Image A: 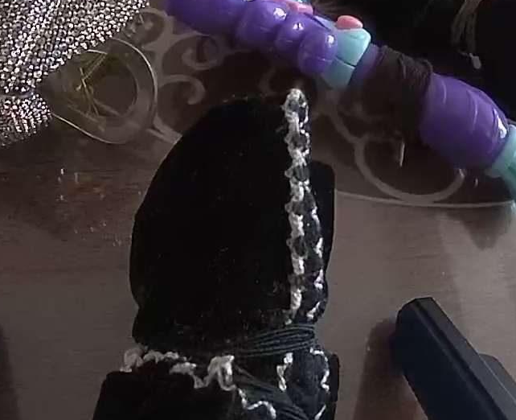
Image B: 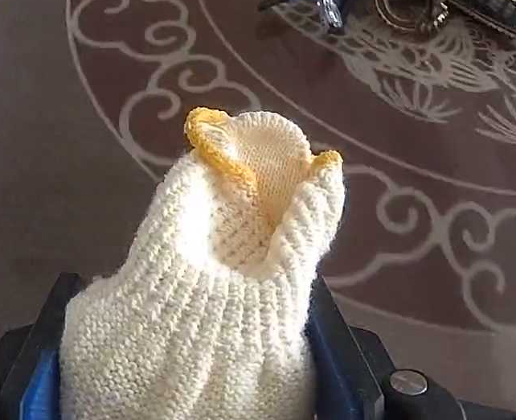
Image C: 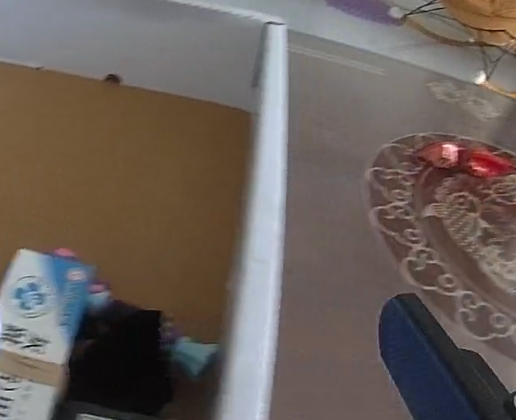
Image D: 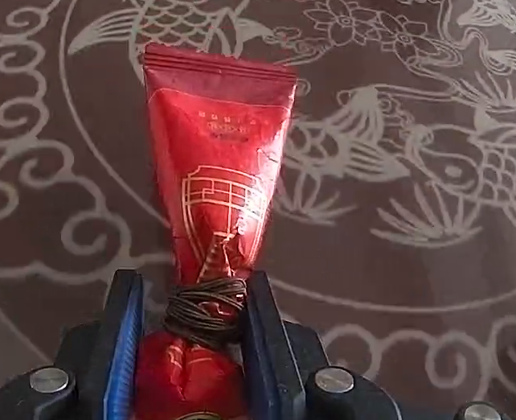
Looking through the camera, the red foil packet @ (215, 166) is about 11.1 centimetres away.
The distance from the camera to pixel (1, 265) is 12.9 centimetres.
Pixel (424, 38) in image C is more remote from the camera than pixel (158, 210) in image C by 204.1 centimetres.
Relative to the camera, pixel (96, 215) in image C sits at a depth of 35.3 centimetres.
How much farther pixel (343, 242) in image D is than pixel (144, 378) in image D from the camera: 5.6 centimetres.
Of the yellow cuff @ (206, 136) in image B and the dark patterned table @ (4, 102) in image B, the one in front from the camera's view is the yellow cuff.
